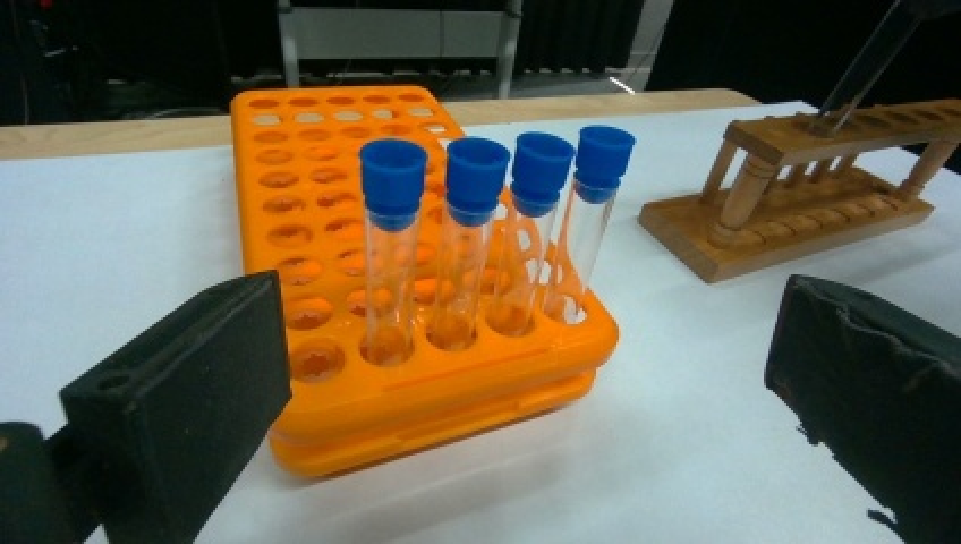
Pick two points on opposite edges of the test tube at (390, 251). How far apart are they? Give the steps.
Real size ≈ 1.3 cm
Edge pixels: (366, 251), (415, 251)
Size in pixels = 415 - 366 = 49 px
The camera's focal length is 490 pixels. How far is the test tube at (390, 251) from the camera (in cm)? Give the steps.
Depth = focal length · real size / size in pixels = 490 · 1.3 / 49 = 13.0 cm
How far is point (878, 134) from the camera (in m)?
0.272
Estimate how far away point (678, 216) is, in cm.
31.2
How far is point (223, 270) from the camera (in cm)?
24.7
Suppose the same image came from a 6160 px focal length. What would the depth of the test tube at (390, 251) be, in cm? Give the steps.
Depth = focal length · real size / size in pixels = 6160 · 1.3 / 49 = 163.4 cm
